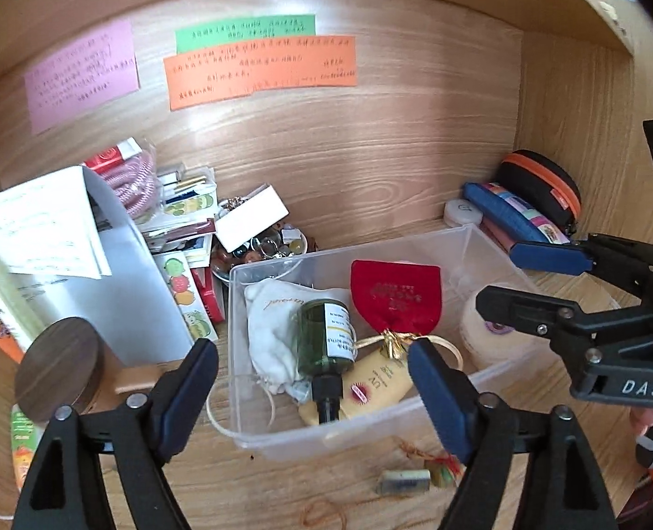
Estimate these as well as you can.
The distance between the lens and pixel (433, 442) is 19 centimetres.
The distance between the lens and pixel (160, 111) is 23 centimetres.
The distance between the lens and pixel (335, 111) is 30 centimetres.
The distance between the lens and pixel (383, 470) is 17 centimetres.
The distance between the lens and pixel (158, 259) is 21 centimetres.
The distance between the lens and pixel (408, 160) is 37 centimetres.
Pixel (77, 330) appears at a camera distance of 14 centimetres.
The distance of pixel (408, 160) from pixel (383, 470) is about 37 centimetres.
